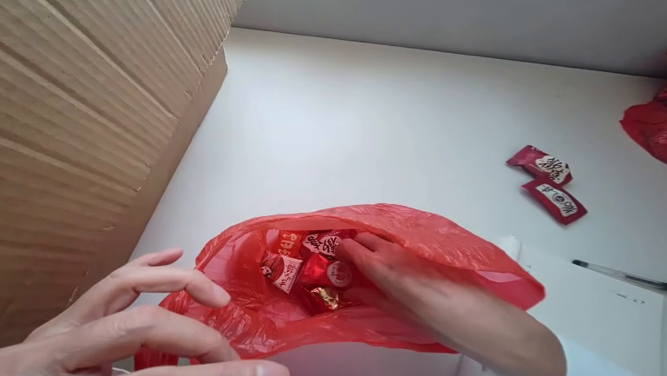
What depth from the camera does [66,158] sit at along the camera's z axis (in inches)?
4.20

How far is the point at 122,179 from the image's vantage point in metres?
0.140

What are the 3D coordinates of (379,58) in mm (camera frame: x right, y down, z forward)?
(66, -268, 460)

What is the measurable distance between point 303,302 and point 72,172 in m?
0.248

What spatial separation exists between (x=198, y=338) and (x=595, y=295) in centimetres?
42.0

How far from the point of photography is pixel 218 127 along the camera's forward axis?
1.284ft

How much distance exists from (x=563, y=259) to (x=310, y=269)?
0.285m

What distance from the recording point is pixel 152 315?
82 millimetres

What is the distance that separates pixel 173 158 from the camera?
292 mm

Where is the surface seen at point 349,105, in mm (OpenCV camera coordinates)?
(20, -169, 444)

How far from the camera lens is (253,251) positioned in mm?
233

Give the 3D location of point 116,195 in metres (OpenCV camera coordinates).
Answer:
(-0.129, 0.006, 0.138)

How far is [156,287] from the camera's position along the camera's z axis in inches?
3.80

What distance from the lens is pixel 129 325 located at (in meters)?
0.077

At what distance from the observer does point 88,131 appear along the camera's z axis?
11.6cm
